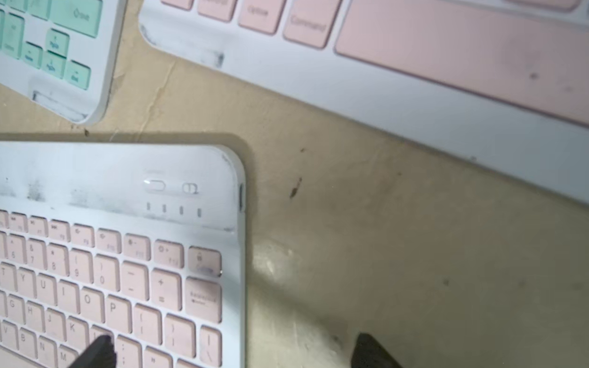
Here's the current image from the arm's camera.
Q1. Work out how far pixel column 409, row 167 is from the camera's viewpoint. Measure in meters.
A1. About 0.101m.

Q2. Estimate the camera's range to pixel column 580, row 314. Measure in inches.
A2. About 3.8in.

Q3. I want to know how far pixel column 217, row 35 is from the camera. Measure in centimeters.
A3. About 10.7cm.

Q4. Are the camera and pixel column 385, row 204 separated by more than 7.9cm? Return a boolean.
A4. True

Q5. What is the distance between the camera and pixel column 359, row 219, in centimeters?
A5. About 10.7cm.

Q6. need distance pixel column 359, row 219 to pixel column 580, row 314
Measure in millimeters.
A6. About 56mm.

